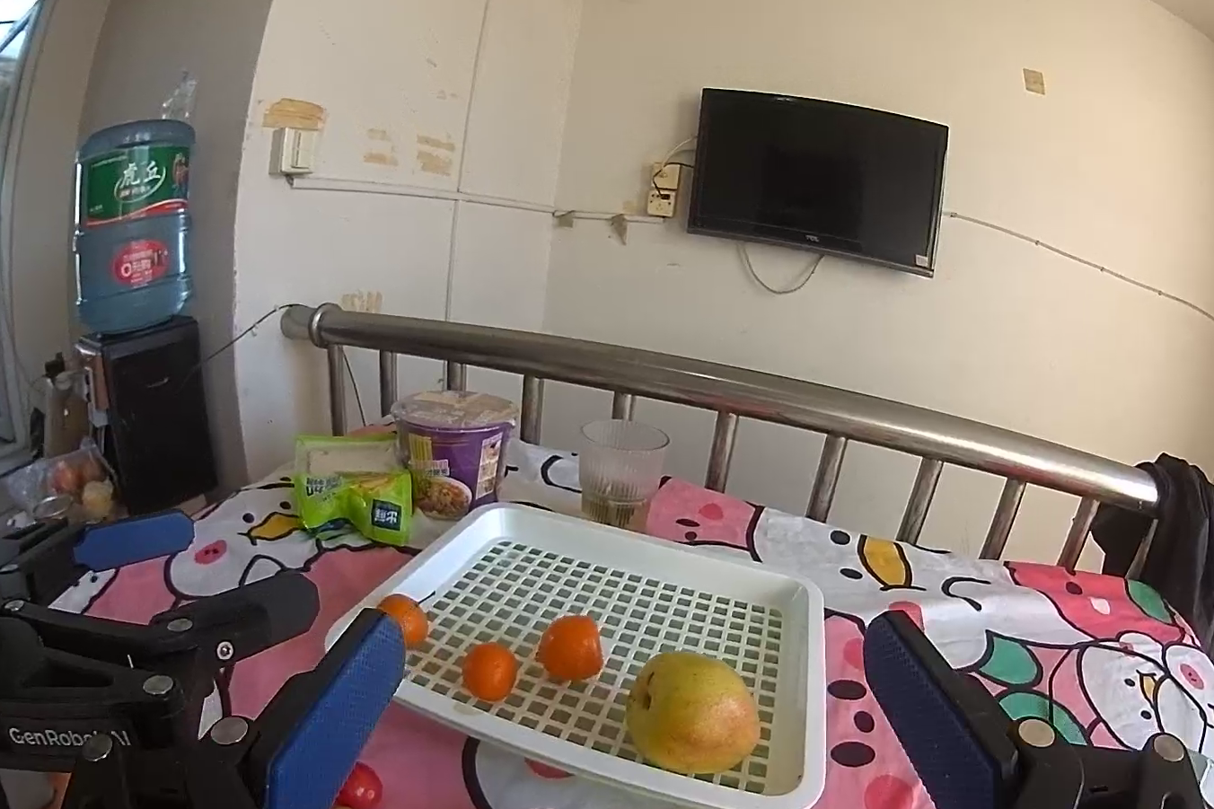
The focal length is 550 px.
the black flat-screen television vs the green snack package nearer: The green snack package.
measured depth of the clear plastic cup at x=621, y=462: 506 mm.
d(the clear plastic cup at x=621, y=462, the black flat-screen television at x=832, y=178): 1327 mm.
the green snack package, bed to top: 59 mm.
